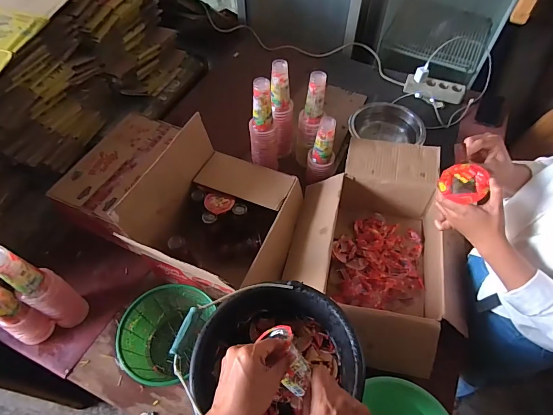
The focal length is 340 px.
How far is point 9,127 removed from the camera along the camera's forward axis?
0.82 m

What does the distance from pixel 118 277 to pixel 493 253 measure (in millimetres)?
808

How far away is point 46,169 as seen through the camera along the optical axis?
89.4 centimetres

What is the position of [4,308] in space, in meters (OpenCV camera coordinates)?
(-0.532, 0.201, 0.656)

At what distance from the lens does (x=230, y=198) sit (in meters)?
0.84

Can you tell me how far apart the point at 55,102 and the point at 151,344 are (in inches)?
26.76

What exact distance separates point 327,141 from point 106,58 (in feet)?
2.33

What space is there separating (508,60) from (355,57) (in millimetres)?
652

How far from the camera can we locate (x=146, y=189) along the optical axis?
0.74 m

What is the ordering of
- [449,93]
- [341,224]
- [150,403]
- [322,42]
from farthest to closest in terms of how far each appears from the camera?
[322,42] > [449,93] > [341,224] > [150,403]

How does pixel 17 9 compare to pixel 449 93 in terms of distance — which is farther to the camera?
pixel 449 93

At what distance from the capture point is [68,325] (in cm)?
75.1

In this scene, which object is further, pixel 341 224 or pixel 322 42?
pixel 322 42

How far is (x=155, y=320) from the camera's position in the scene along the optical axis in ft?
2.48

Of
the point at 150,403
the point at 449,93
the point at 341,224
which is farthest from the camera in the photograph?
the point at 449,93

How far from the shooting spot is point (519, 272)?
0.55m

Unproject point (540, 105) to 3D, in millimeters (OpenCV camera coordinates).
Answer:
(1137, -429, 1543)

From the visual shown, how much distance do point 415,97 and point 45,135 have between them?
3.778ft

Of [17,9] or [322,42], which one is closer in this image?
[17,9]

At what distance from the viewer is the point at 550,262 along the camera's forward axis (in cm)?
55.9

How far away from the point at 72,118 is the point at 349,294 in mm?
877

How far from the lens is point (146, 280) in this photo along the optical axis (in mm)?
841

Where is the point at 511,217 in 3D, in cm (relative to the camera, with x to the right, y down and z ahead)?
(44.0, 2.3, 64.8)
